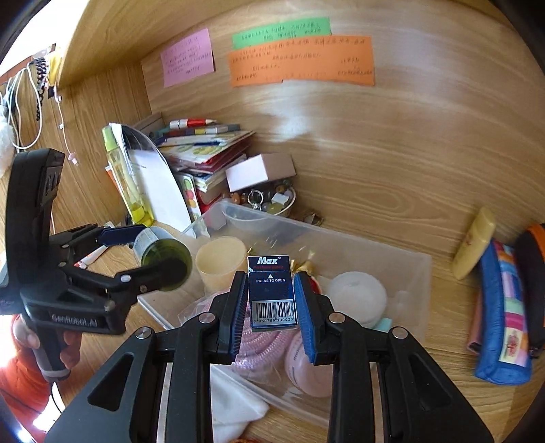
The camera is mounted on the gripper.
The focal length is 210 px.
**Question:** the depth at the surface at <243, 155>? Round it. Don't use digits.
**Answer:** Thirty-one centimetres.

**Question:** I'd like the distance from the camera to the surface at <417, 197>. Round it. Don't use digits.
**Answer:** Twenty-three centimetres.

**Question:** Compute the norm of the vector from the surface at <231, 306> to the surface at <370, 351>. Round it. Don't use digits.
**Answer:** Six centimetres.

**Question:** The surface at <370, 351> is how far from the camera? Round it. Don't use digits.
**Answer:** Six centimetres.

